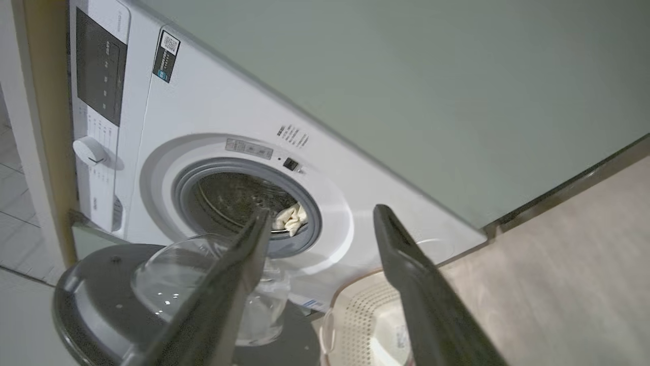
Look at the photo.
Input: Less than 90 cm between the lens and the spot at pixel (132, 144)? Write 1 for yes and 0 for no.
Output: 1
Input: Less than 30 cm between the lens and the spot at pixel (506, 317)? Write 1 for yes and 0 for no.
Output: 0
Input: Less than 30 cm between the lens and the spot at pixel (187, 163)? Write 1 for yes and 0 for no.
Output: 0
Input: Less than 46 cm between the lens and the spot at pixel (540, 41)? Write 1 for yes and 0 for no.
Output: 1
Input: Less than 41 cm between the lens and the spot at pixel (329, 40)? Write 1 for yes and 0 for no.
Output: 1
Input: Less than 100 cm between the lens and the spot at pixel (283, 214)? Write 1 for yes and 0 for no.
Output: 1
